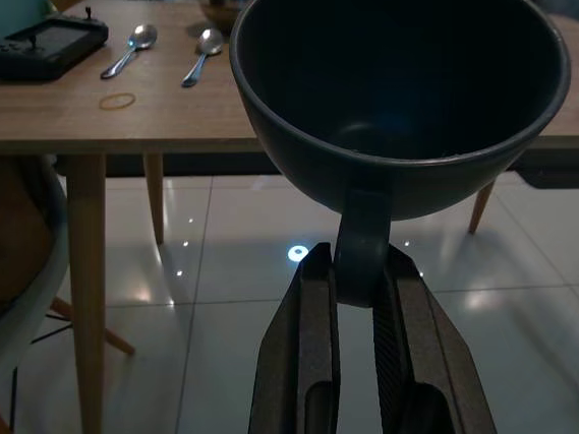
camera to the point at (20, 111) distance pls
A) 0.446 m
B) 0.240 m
A
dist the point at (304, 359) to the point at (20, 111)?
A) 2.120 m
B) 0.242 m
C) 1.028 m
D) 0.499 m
D
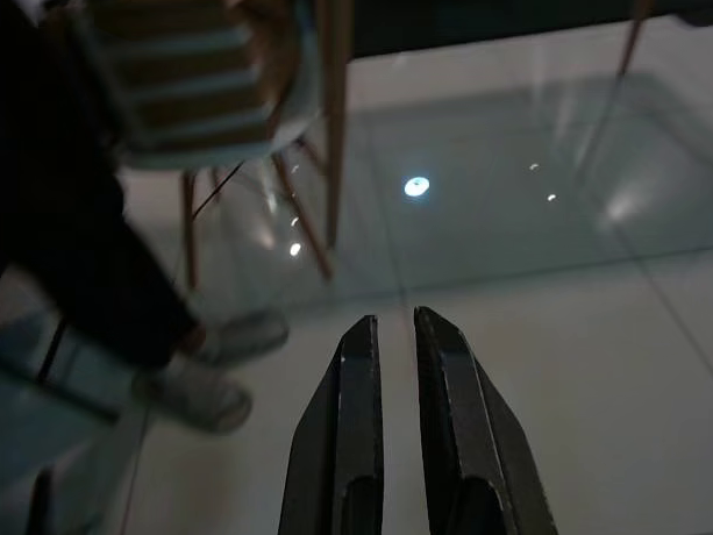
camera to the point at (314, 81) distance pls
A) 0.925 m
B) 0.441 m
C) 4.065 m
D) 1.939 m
A
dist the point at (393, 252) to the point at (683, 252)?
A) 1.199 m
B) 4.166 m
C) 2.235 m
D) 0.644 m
D
